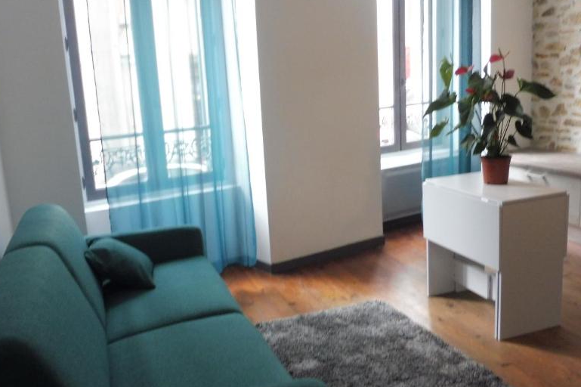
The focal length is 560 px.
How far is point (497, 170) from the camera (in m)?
3.052
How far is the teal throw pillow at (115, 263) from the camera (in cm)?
264.6
